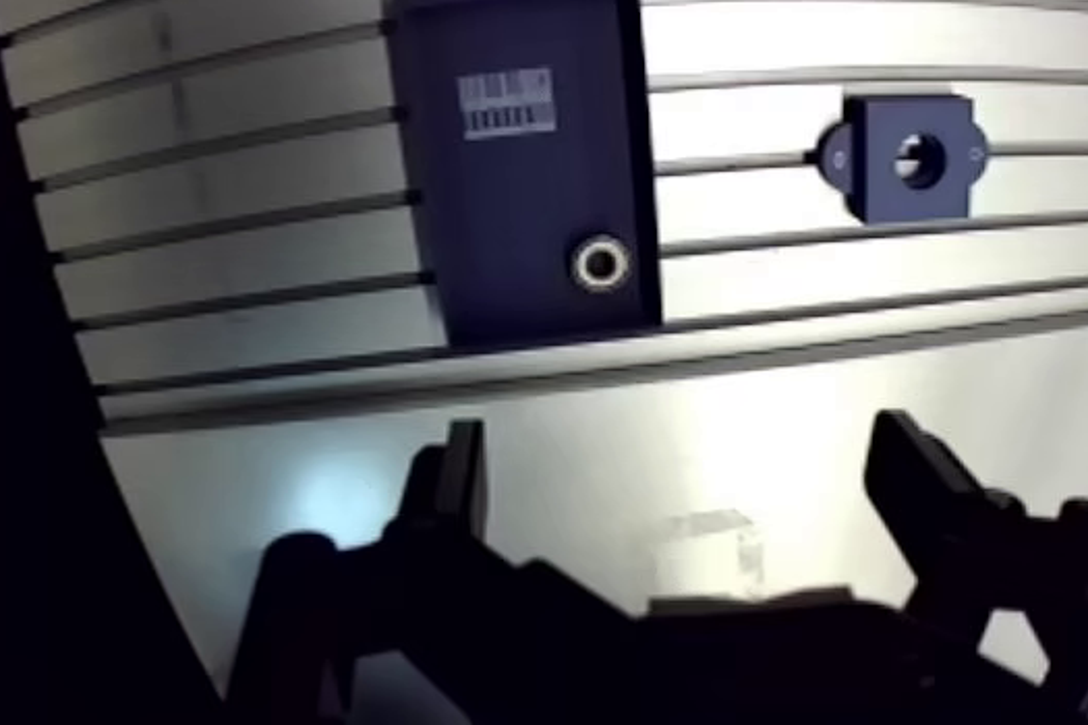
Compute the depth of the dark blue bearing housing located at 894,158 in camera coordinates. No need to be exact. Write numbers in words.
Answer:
forty-two centimetres
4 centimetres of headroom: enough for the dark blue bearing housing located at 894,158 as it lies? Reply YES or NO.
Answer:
YES
